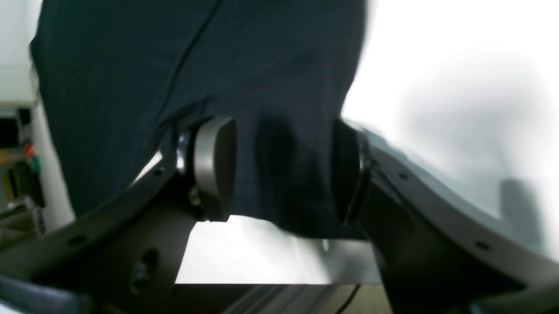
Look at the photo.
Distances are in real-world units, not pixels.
[request] How far apart, point to point, are the spot at pixel (15,106) and the spot at pixel (18,69)?
[reply] 3.4 inches
[request] Which is closest to the camera between the spot at pixel (15,106) and the spot at pixel (555,243)?
[reply] the spot at pixel (555,243)
[request] Would you say the spot at pixel (556,235) or the spot at pixel (18,69) is farther from the camera?
[reply] the spot at pixel (18,69)
